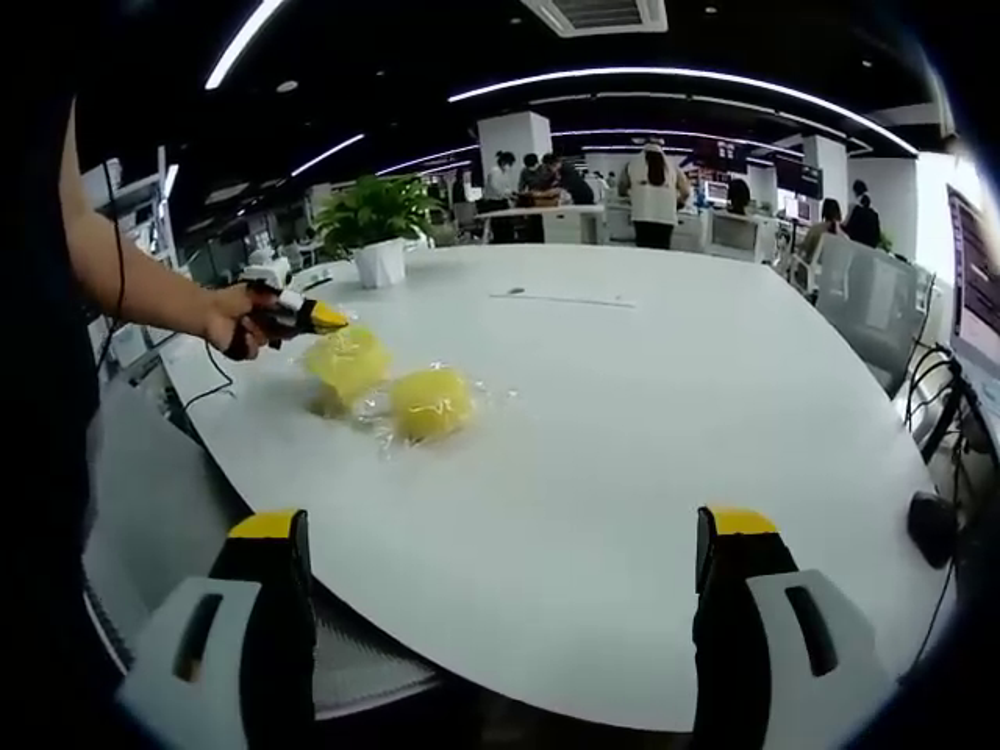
If two balls were rolled at equal speed straight from the camera, one to the potted plant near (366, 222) and one to the bagged yellow block near (428, 399), which object would be hit first, the bagged yellow block near (428, 399) or the potted plant?
Answer: the bagged yellow block
First claim: the bagged yellow block near (428, 399) is nearer the camera than the potted plant. Second claim: the potted plant is nearer the camera than the bagged yellow block near (428, 399). Which is true, the second claim or the first claim?
Answer: the first claim
